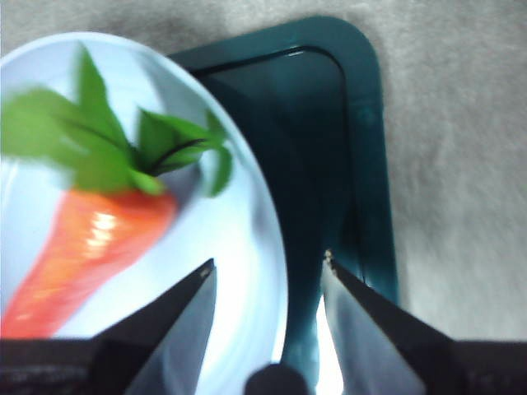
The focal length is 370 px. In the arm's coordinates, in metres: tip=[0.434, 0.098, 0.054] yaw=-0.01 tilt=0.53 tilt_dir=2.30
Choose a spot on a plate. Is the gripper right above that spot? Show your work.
Plate: pixel (231, 228)
Spot straight below the gripper: (287, 276)
Error right in the image ≈ -0.031 m
Error up in the image ≈ 0.016 m
Image right, in the arm's axes = (cos(yaw), sin(yaw)) = (cos(-0.01), sin(-0.01)) = (1.000, -0.010)
Image up, in the arm's axes = (-sin(yaw), cos(yaw)) = (0.010, 1.000)
Move = error right × image right + error up × image up = -0.031 × (1.000, -0.010) + 0.016 × (0.010, 1.000) = (-0.031, 0.016) m
Target = tip + move = (0.434, 0.098) + (-0.031, 0.016) = (0.403, 0.114) m
Distance to move = √((-0.031)² + 0.016²) = 0.035 m
Lined up (within 0.02 m)? 0.035 ≥ 0.02, so no
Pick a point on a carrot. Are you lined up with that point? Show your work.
Carrot: pixel (116, 210)
Spot straight below the gripper: (287, 276)
Error right in the image ≈ -0.061 m
Error up in the image ≈ 0.024 m
Image right, in the arm's axes = (cos(yaw), sin(yaw)) = (cos(-0.01), sin(-0.01)) = (1.000, -0.010)
Image up, in the arm's axes = (-sin(yaw), cos(yaw)) = (0.010, 1.000)
Move = error right × image right + error up × image up = -0.061 × (1.000, -0.010) + 0.024 × (0.010, 1.000) = (-0.061, 0.025) m
Target = tip + move = (0.434, 0.098) + (-0.061, 0.025) = (0.373, 0.123) m
Distance to move = √((-0.061)² + 0.025²) = 0.066 m
Lined up (within 0.02 m)? 0.066 ≥ 0.02, so no
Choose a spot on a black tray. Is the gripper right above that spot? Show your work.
Black tray: pixel (297, 84)
Spot straight below the gripper: (287, 276)
Error right in the image ≈ -0.001 m
Error up in the image ≈ 0.076 m
Image right, in the arm's axes = (cos(yaw), sin(yaw)) = (cos(-0.01), sin(-0.01)) = (1.000, -0.010)
Image up, in the arm's axes = (-sin(yaw), cos(yaw)) = (0.010, 1.000)
Move = error right × image right + error up × image up = -0.001 × (1.000, -0.010) + 0.076 × (0.010, 1.000) = (0.000, 0.076) m
Target = tip + move = (0.434, 0.098) + (0.000, 0.076) = (0.434, 0.174) m
Distance to move = √(0.000² + 0.076²) = 0.076 m
Lined up (within 0.02 m)? 0.076 ≥ 0.02, so no
